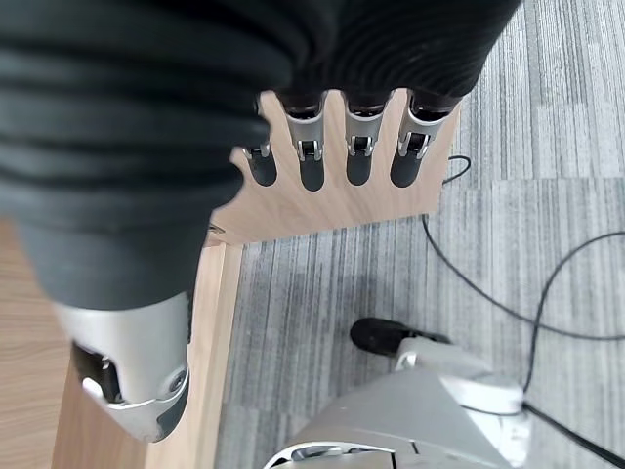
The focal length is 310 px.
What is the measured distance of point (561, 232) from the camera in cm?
55.3

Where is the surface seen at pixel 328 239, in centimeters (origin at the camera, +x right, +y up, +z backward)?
(7.0, 2.3, -67.2)

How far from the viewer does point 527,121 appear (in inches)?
23.96

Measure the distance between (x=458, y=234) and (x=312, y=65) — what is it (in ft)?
2.015

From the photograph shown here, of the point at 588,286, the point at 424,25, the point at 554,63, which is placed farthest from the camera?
the point at 554,63

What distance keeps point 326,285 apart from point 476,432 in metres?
0.495

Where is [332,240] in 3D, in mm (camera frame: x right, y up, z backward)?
(78, 21, -669)

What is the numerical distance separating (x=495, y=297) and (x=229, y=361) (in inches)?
21.41

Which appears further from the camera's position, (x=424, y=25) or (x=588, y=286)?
(x=588, y=286)

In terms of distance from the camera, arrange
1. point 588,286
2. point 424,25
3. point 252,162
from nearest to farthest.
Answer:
1. point 424,25
2. point 252,162
3. point 588,286

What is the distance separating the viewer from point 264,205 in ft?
1.618

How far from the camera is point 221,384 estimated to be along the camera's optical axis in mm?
652

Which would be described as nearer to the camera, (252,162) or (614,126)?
(252,162)

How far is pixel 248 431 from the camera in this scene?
2.074 ft

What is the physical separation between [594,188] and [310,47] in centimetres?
73.3

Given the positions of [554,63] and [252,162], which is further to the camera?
[554,63]

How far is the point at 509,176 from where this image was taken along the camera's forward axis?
59.7cm

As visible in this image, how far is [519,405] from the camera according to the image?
11.61 inches

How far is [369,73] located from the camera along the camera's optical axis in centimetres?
7.5

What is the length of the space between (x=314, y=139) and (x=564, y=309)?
617 mm

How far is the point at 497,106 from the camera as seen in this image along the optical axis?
631 millimetres

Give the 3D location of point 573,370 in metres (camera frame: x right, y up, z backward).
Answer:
(0.458, -0.198, -0.505)

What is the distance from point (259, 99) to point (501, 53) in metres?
0.834
